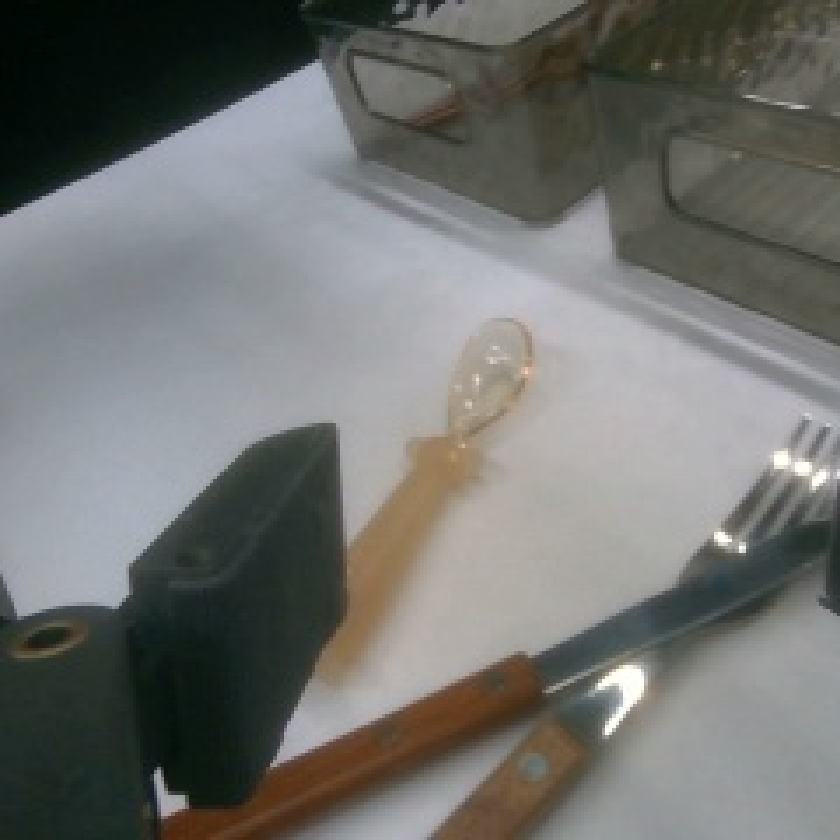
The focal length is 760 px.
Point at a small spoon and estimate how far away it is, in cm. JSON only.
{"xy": [495, 365], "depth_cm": 27.1}
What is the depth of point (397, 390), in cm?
27.5
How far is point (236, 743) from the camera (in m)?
0.068
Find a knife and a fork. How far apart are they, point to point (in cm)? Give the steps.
Knife: at (495, 694), depth ≈ 17.7 cm
Fork: at (789, 498), depth ≈ 21.0 cm
Gap in the image plane ≈ 9.1 cm
Depth gap = 21.0 - 17.7 = 3.3 cm
Total distance = √(gap in the image plane² + depth gap²) = √(9.1² + 3.3²) = 9.7 cm
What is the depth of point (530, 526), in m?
0.222
